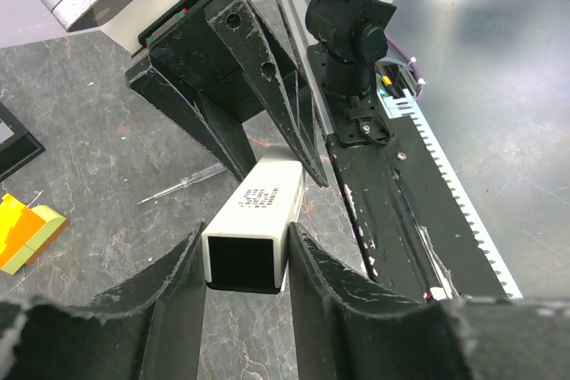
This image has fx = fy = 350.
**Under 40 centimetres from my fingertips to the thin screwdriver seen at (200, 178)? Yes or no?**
Yes.

